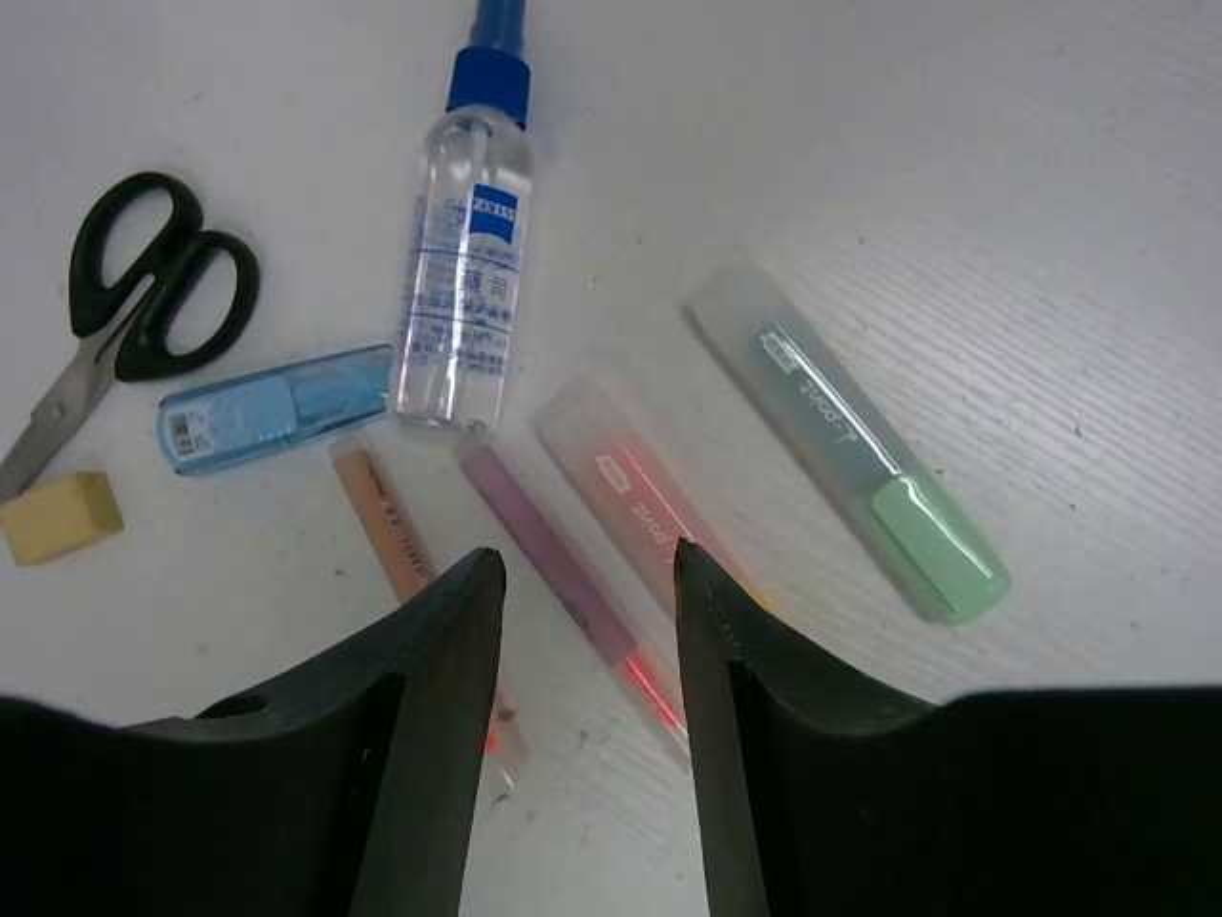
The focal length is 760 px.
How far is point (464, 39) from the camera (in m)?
0.229
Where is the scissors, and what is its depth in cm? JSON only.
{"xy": [125, 348], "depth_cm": 24.1}
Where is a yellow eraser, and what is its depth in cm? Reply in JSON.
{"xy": [65, 514], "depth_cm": 24.2}
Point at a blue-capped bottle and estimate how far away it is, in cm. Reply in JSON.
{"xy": [468, 230], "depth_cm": 20.3}
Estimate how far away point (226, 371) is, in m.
0.244
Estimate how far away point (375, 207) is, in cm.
23.5
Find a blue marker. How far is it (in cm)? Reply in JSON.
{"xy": [235, 421], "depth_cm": 23.0}
